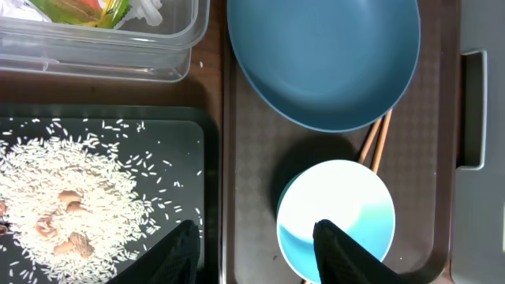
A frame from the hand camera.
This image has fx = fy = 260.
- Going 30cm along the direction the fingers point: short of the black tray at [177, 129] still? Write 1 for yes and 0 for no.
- 0
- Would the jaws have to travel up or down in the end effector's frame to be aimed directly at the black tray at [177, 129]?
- down
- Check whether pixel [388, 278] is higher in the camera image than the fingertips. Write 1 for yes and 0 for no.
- 0
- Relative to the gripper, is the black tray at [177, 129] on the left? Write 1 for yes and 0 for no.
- 1
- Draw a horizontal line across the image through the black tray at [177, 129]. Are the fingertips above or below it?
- below
